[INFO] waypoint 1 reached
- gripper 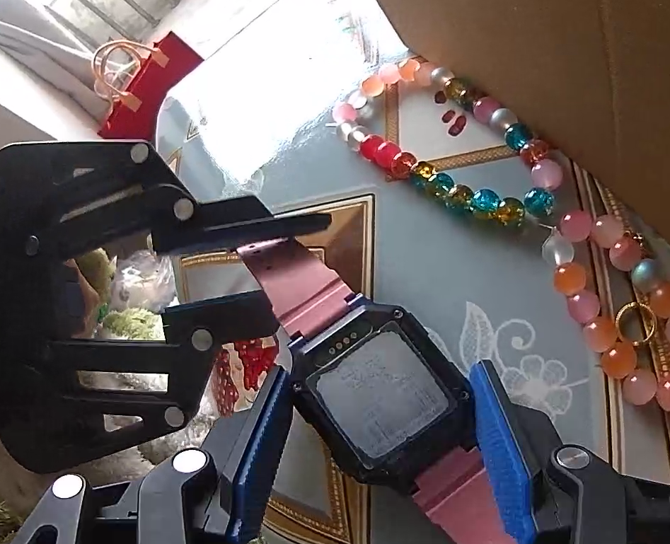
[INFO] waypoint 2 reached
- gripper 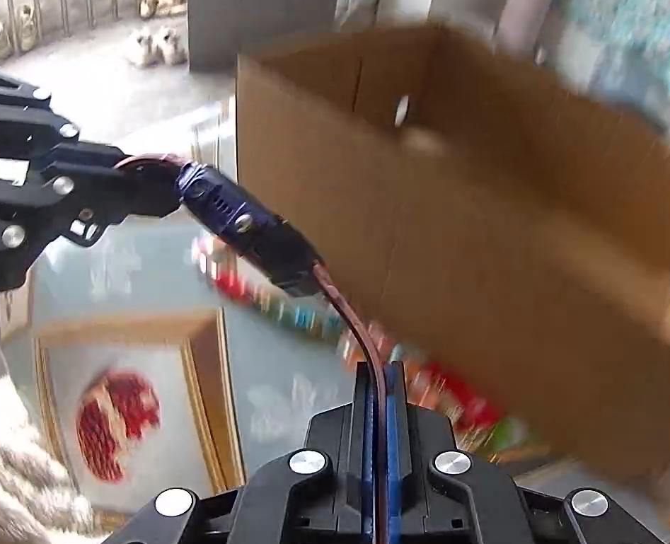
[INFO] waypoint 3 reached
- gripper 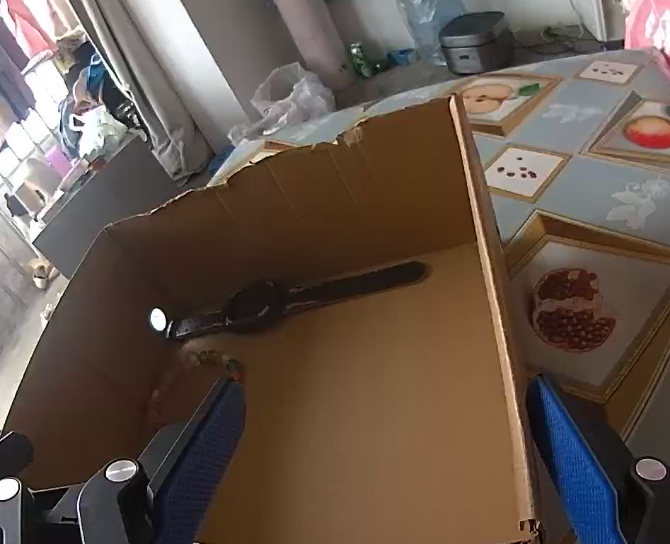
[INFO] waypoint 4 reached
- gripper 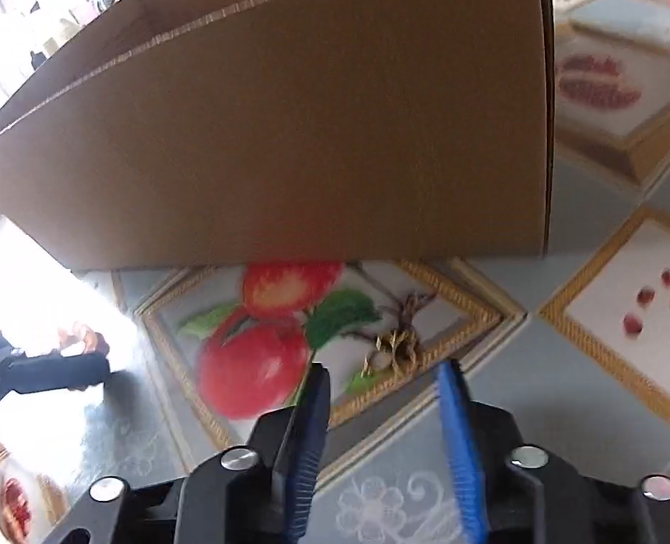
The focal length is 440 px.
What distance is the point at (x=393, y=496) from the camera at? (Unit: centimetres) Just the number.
11.9
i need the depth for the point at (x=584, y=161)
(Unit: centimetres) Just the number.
16.2
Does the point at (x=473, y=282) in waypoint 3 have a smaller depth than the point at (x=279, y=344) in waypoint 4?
No
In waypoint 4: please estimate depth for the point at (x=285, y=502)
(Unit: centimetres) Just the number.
7.4
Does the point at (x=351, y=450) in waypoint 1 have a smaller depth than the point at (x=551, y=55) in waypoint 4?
No
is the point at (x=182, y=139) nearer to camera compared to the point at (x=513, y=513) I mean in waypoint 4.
No
